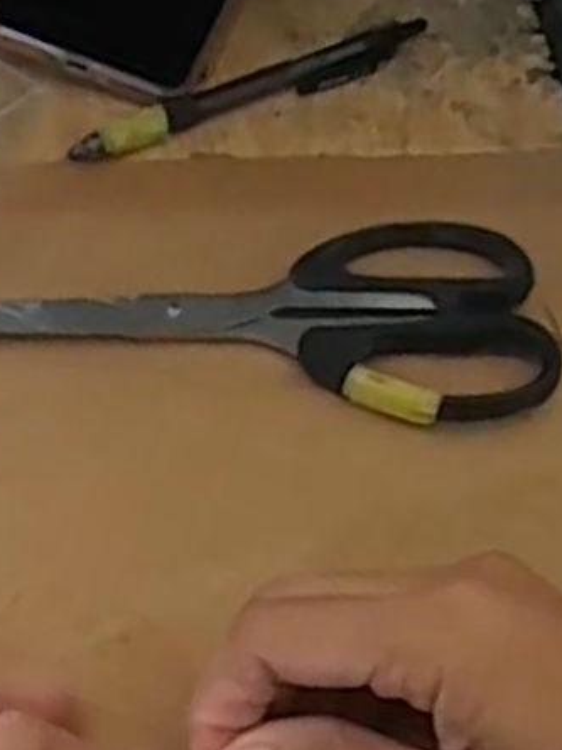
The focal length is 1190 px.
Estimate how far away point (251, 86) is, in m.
0.407
